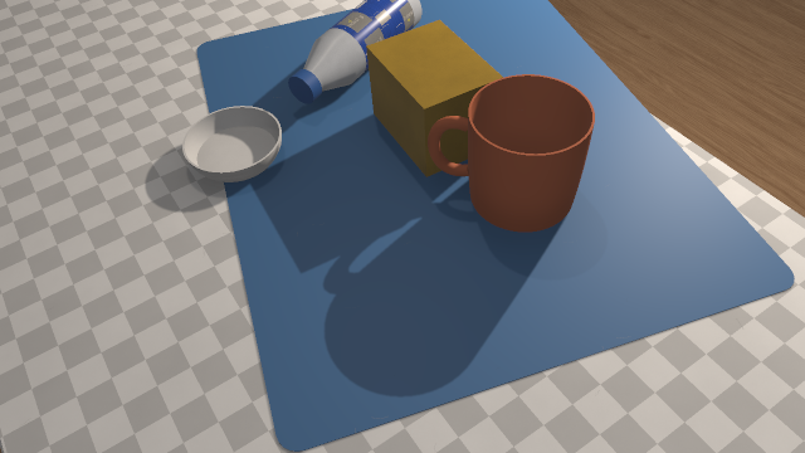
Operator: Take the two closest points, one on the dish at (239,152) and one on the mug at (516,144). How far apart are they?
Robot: 5.4 in
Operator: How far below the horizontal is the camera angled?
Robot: 49°
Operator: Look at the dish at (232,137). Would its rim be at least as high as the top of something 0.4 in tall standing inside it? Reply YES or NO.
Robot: YES
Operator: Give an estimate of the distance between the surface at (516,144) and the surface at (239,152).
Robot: 9.8 in
